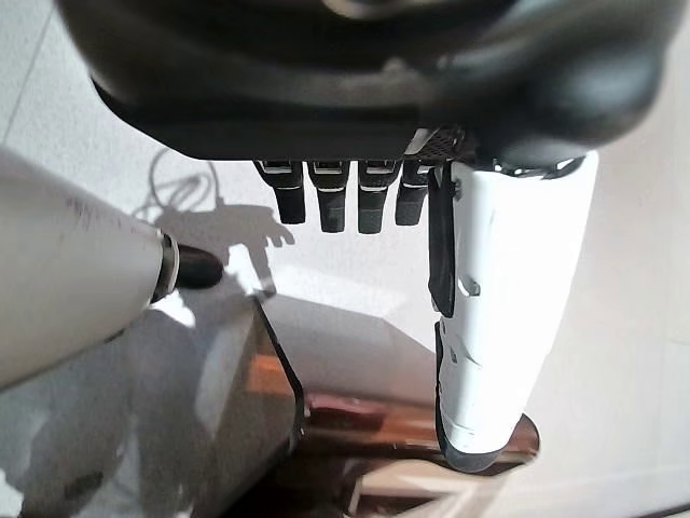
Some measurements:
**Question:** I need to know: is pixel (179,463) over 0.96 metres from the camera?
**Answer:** No

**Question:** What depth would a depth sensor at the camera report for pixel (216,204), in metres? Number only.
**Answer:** 0.618

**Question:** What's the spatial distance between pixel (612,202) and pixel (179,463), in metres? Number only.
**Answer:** 1.367

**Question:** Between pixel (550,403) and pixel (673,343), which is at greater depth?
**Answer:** pixel (673,343)

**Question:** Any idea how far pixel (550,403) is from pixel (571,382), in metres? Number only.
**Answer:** 0.105

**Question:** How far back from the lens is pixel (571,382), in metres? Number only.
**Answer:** 1.036

